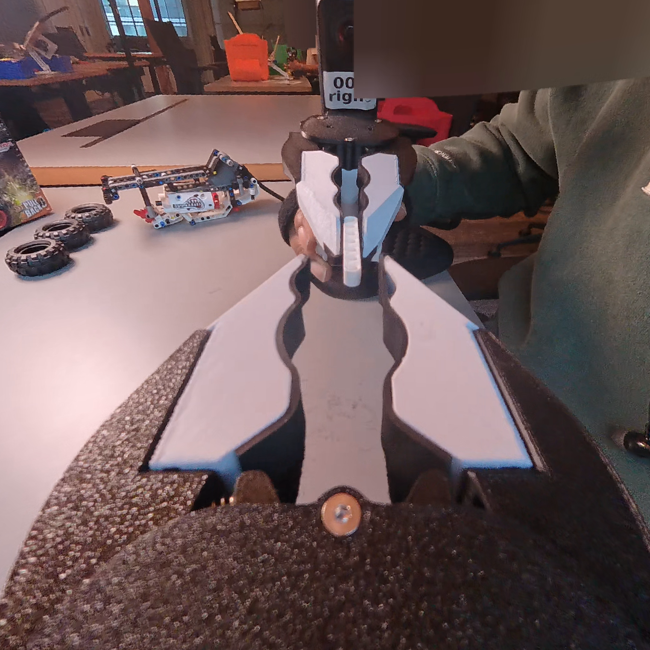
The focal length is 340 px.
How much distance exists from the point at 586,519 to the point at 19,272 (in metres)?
0.527

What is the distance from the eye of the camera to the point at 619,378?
185mm

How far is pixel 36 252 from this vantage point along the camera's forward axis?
17.03 inches

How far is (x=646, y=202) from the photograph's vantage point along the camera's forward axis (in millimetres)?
173

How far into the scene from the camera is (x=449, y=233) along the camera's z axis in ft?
6.398

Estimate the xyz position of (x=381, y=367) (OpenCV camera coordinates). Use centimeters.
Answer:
(5.0, 3.3, 29.1)

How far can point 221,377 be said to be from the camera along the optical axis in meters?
0.084

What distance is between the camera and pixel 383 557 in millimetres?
50

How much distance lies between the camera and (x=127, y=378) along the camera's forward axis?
11.62 inches

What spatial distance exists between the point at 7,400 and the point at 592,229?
435 mm

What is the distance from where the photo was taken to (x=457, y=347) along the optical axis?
88 millimetres

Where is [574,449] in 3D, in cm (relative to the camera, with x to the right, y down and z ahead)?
(4.8, 2.3, 6.4)

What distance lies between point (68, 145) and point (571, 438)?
100.7 cm

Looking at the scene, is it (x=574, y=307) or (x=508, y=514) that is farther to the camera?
(x=574, y=307)

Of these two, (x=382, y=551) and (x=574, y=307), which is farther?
(x=574, y=307)

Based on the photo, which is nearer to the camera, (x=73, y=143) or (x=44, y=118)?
(x=73, y=143)
